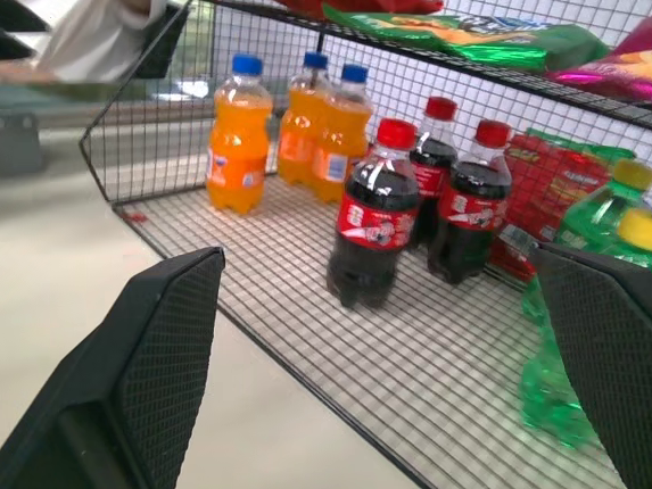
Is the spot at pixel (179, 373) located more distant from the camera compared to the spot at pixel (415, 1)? no
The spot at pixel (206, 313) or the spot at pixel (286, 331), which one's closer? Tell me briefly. It's the spot at pixel (206, 313).
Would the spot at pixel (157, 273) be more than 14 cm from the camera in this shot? no
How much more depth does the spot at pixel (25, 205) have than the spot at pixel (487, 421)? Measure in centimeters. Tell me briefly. The spot at pixel (25, 205) sits 11.7 cm further back.
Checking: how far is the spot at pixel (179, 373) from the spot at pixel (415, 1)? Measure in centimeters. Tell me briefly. 43.9 cm or so.
